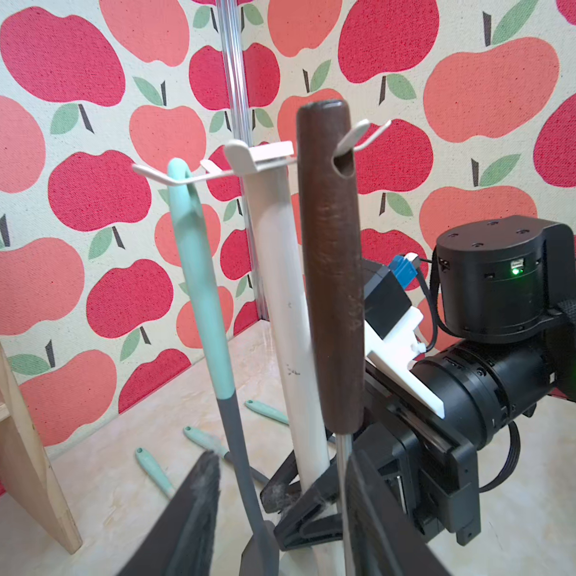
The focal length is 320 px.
Question: Do I correct left or right to get aligned with the brown-handled spatula @ (328,250)?
Answer: Right, I think.

Question: Must the end effector translate rightward to align with the teal-handled spatula @ (198,279)?
Answer: no

Question: Along the gripper's axis, how far is the brown-handled spatula @ (328,250) ahead of the jaws in centimeters?
Answer: Around 2.9 cm forward.

